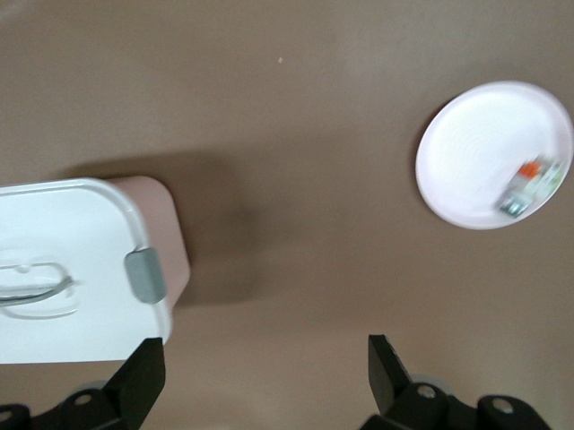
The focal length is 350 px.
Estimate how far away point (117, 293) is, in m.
0.41
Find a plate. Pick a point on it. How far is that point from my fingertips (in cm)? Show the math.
Where the fingertips would meet: pixel (266, 342), depth ≈ 16.4 cm
Plate: pixel (503, 124), depth ≈ 43.6 cm
Forward = object depth - fingertip depth = 43.6 - 16.4 = 27.2 cm
Right of the fingertips ≈ 28.3 cm
Down from the fingertips ≈ -17.6 cm
Straight-line distance = √(forward² + right² + down²) = √(27.2² + 28.3² + (-17.6)²) = 43.0 cm
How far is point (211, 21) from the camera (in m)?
0.45
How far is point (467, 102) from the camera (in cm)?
43.2
